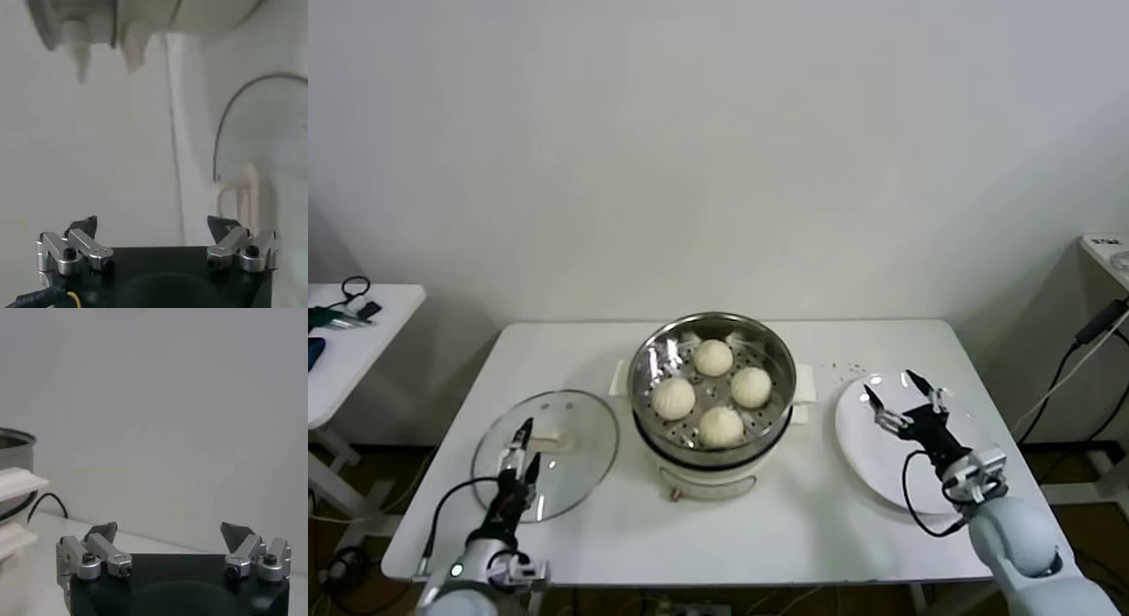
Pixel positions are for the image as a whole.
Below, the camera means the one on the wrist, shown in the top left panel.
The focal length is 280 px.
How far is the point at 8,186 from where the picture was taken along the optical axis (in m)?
0.594

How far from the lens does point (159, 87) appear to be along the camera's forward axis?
24.99 inches

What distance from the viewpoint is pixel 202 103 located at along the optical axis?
463 millimetres

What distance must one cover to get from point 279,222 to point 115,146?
1.351 ft

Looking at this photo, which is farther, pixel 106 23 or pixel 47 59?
pixel 47 59

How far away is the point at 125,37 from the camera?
26.7cm

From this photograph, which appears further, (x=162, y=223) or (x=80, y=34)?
(x=162, y=223)

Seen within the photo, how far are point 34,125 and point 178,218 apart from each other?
0.397 metres

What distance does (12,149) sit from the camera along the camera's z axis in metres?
0.587

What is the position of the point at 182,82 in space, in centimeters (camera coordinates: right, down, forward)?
(5.4, -14.0, 54.6)

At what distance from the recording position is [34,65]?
57.9cm

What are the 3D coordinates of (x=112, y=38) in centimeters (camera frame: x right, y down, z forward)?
(-4.3, -11.9, 28.3)

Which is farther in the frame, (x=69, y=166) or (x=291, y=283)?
(x=69, y=166)

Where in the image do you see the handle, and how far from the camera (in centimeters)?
[244,188], 29.1 centimeters

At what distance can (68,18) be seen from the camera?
0.237 m

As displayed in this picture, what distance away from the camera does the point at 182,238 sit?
67.8 cm

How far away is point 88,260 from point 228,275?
3.14 inches

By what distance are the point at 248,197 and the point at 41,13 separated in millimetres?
259
